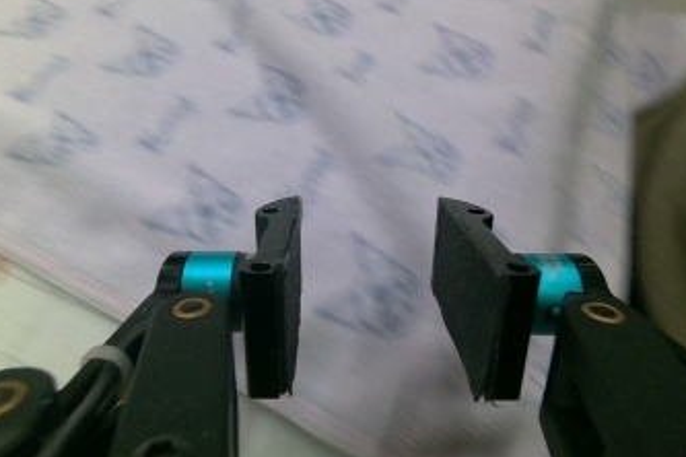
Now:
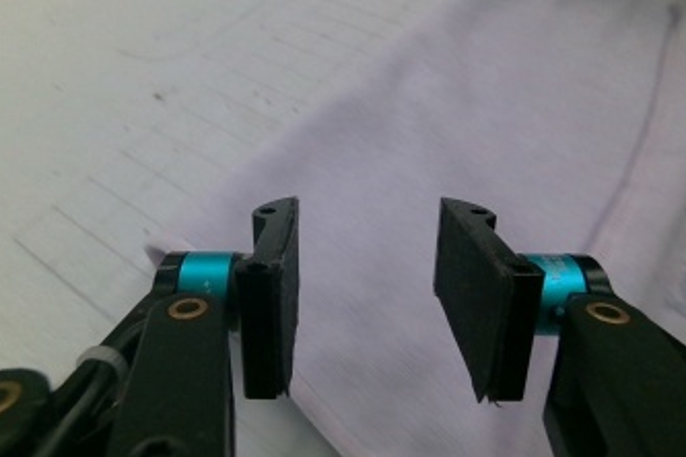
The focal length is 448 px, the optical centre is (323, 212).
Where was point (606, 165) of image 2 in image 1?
[447, 18]
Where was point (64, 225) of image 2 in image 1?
out of view
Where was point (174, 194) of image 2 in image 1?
out of view
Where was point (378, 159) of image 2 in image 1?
[191, 56]
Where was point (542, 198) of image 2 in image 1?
[375, 64]
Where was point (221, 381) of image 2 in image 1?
on the gripper
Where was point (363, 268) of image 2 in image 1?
[170, 174]
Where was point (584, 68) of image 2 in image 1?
out of view
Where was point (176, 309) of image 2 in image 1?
on the gripper
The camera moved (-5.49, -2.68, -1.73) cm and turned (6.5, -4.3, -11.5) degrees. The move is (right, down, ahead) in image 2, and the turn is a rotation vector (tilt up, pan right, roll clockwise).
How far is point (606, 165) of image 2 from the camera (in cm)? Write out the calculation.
In image 1: (447, 18)
Lens distortion: small
Without the rotation = (447, 18) rotated by (-6.5, 4.3, 11.5) degrees = (509, 102)
Parallax in x = 509 - 606 = -97 px
Pixels from centre = 509 - 323 = 186 px
Depth = (focal length * move right - pixels from centre * move ahead) / parallax = (448 * (-5.49) - 186 * (-1.73)) / (-97) = (-2459.52 - (-321.78)) / (-97) = -2137.74 / (-97) = 22.0 cm
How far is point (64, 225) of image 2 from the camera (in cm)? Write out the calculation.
In image 1: out of view, so can't triangulate
Depth by eye ~ 18.6 cm
